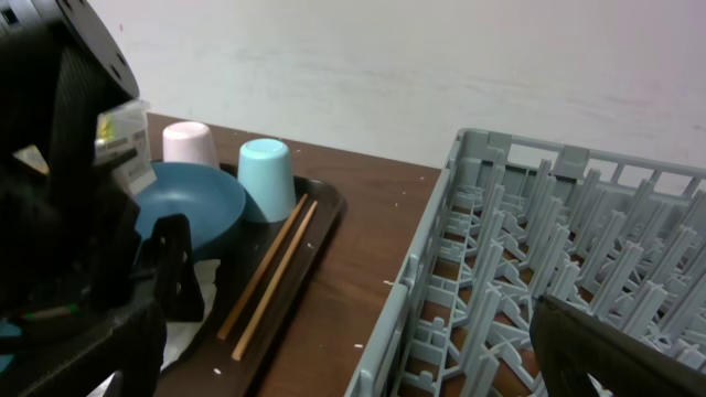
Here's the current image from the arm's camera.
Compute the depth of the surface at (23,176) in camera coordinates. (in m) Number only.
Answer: 0.16
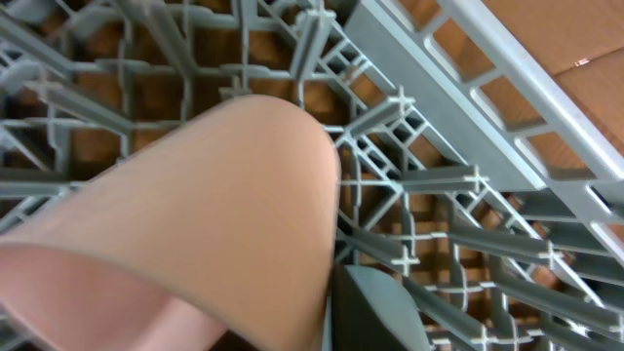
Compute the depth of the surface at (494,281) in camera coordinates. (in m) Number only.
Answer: 0.24
